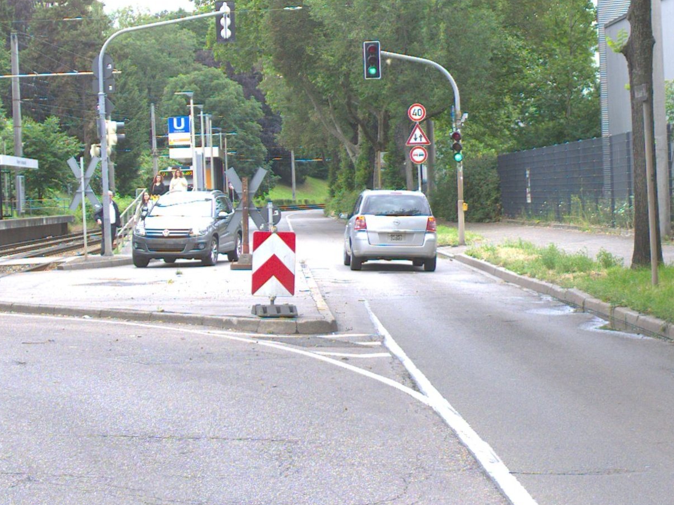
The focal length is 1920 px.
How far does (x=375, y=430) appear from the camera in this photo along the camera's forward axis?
12811 mm

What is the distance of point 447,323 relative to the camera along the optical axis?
23200mm

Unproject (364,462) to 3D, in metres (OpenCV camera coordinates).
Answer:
(0.16, 1.21, 11.13)

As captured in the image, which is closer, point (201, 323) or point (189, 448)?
point (189, 448)

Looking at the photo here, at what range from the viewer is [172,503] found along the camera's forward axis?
374 inches

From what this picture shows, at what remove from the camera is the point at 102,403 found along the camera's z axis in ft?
46.1

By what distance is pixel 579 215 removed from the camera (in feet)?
197

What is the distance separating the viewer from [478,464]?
11.0 m

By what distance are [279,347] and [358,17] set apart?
165ft

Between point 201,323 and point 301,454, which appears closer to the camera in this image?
point 301,454

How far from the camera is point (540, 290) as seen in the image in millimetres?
31699

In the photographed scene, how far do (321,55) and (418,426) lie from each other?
217ft

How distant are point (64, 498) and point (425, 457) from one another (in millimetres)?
2577

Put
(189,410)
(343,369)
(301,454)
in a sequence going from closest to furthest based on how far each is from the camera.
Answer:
(301,454), (189,410), (343,369)

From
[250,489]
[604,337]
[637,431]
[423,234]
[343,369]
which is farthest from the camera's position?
[423,234]

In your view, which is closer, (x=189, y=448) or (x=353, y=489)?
(x=353, y=489)

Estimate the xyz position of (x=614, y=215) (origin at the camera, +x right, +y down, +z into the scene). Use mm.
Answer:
(7655, -1027, 53139)

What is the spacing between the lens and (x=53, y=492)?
32.2 feet

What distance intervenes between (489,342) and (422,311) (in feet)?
17.3

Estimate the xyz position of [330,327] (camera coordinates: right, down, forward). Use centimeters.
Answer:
(-7, 83, 2133)

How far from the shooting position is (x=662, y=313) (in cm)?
2271

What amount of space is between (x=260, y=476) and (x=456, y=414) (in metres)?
3.43

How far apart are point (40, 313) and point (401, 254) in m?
14.0
